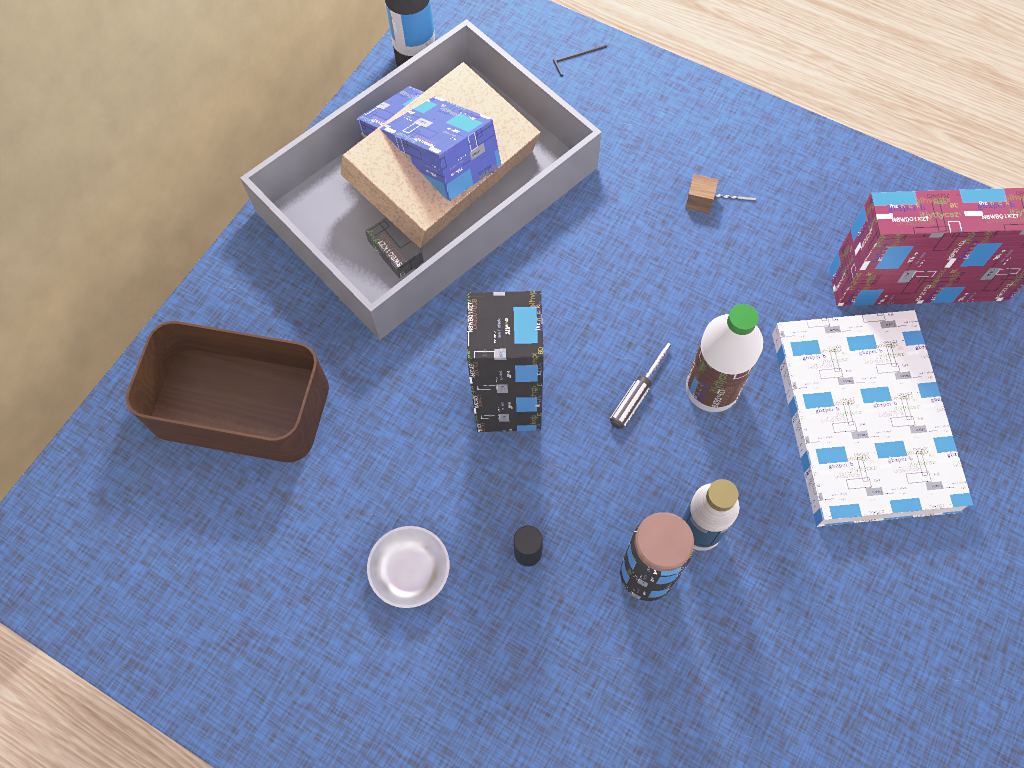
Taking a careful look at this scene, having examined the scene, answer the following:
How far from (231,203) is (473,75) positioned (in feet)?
1.548

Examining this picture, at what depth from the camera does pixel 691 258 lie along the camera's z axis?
1.227 metres

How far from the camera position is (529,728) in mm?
1000

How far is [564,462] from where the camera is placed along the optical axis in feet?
3.668

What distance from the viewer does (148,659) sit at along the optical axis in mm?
1035

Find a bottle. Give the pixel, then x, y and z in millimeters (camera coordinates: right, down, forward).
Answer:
(712,513), at (204, 132, 973)

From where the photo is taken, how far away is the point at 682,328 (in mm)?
1187

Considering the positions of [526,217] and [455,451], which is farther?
[526,217]

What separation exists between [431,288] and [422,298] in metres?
0.017

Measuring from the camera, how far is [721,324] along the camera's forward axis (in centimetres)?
101.6

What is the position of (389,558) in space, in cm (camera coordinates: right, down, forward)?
(-13.7, 19.6, 107.0)

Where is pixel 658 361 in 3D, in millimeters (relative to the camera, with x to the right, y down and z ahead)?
(177, -27, 1155)

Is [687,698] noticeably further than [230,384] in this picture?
No

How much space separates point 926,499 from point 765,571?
0.645 feet

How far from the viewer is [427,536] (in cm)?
106.8

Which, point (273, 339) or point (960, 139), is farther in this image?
point (960, 139)

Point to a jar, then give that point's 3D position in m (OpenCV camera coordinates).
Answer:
[656, 556], at (0.139, 0.166, 0.918)

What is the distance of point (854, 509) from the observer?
1.060 metres

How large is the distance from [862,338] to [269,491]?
0.726 meters
